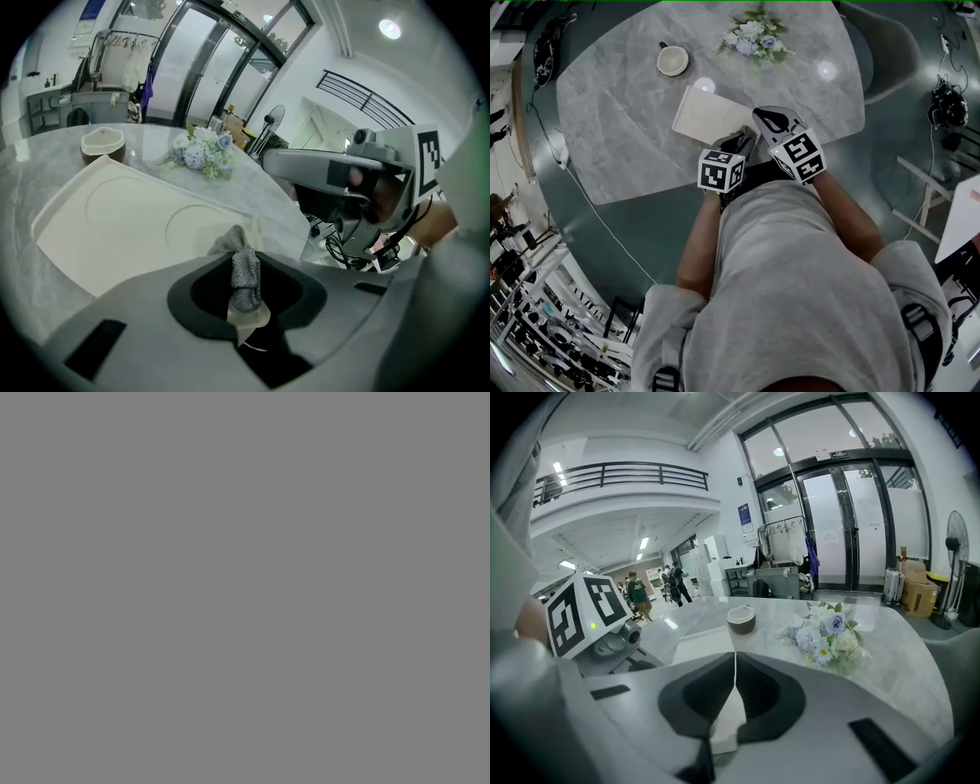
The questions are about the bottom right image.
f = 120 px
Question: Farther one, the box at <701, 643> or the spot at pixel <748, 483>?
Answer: The spot at pixel <748, 483> is further away.

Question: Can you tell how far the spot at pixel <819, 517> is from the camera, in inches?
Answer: The camera is 71.9 in from the spot at pixel <819, 517>.

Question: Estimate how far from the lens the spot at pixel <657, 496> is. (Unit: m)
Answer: Its depth is about 1.763 m.

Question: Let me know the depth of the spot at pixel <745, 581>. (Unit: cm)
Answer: The camera is 299.3 cm from the spot at pixel <745, 581>.

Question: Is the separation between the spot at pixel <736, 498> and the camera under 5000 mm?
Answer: Yes.

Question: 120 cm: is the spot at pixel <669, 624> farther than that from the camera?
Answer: No.

